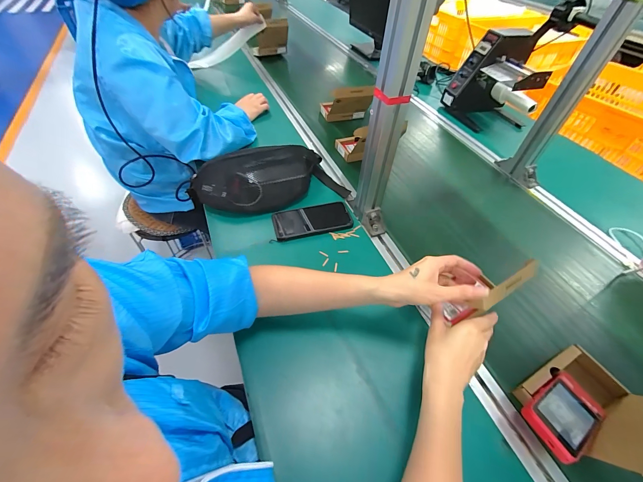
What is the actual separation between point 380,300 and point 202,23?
1138mm

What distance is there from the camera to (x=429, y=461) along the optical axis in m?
0.281

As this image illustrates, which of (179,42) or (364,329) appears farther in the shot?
(179,42)

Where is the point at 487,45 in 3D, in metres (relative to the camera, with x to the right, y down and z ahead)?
(0.516, -0.607, 0.874)

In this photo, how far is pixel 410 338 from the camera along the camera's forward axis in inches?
17.61

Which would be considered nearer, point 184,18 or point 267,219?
point 267,219

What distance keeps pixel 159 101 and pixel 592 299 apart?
0.973 meters

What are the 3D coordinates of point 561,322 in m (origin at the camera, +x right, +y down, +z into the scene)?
(0.430, 0.145, 0.504)

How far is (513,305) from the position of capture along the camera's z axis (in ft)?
1.693

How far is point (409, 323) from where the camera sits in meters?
0.459

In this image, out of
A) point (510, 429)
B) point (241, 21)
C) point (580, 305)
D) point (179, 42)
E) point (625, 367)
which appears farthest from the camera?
point (241, 21)

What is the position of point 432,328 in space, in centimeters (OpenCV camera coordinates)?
(15.1, 11.9, 38.3)

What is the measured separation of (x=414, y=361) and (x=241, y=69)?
46.84 inches

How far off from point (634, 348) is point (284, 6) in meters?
2.550

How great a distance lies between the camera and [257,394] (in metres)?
0.393

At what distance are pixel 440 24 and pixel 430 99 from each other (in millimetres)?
1122

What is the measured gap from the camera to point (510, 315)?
0.504 m

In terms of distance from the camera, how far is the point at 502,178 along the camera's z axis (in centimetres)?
76.8

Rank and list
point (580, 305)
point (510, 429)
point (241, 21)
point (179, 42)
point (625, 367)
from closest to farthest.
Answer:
point (510, 429) → point (625, 367) → point (580, 305) → point (179, 42) → point (241, 21)

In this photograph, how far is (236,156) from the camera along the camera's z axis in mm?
594

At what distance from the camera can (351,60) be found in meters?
1.389

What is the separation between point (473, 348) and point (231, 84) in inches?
47.25

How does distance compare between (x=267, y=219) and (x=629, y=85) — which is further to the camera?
(x=629, y=85)
